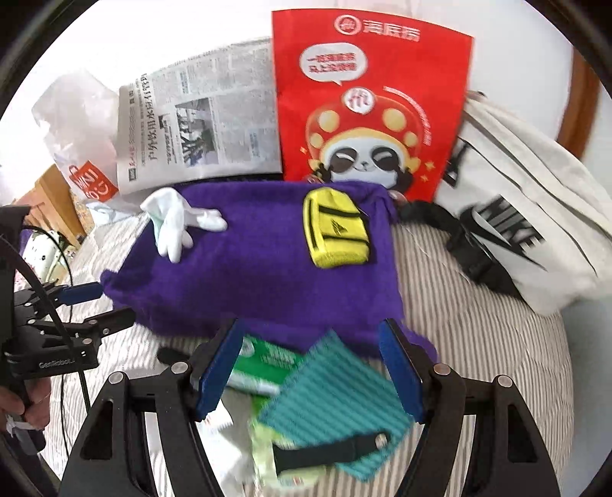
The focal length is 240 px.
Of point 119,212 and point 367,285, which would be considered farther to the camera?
point 119,212

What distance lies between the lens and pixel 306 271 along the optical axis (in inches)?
10.35

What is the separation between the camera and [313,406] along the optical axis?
0.482ft

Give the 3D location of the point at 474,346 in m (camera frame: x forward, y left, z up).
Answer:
(0.201, -0.181, -0.095)

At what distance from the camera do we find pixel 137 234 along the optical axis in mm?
324

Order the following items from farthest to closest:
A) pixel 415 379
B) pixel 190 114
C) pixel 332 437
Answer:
pixel 190 114 → pixel 332 437 → pixel 415 379

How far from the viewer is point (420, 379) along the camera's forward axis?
2.71 inches

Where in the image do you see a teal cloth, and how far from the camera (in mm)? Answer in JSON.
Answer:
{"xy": [337, 398], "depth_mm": 154}

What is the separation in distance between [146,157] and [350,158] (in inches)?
12.06

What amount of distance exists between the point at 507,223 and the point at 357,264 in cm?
20.1

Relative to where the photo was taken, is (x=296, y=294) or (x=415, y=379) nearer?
(x=415, y=379)

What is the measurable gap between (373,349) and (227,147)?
0.310 m

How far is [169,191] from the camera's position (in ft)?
0.864

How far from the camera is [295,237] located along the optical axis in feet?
0.963

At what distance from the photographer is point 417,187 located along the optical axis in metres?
0.298

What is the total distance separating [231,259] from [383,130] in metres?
0.245

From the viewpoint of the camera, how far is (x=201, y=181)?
0.328 metres

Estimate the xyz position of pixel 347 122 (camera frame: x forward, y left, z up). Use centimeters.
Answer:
(24.8, -4.4, 16.7)
